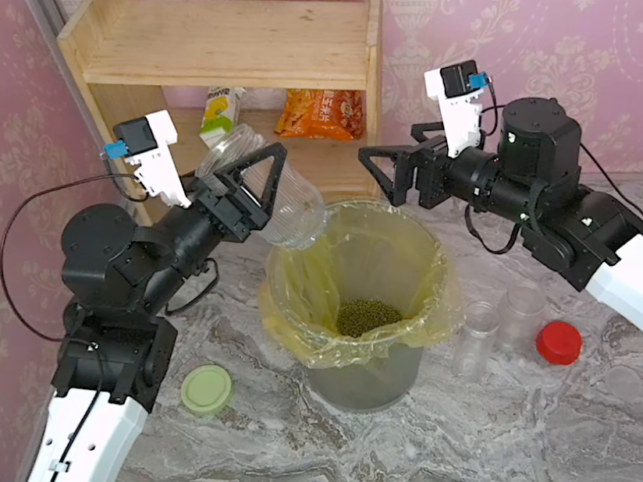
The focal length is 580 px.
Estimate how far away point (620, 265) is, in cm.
49.5
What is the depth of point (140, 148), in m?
0.526
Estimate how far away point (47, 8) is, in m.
0.936
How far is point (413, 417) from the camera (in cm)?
90.6
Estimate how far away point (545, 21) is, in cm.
98.3
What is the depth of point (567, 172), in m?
0.528
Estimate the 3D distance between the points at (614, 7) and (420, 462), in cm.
79.7
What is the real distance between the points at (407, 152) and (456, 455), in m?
0.512
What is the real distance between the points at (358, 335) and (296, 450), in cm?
29.5
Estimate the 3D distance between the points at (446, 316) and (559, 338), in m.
0.319
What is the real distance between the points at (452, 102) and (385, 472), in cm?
55.5
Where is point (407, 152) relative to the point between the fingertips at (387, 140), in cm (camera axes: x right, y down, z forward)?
1.8, 2.8, -10.1
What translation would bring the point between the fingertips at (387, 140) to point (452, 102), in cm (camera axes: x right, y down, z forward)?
6.5, -2.5, -8.9
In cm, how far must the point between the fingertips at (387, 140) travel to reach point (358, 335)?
23.3
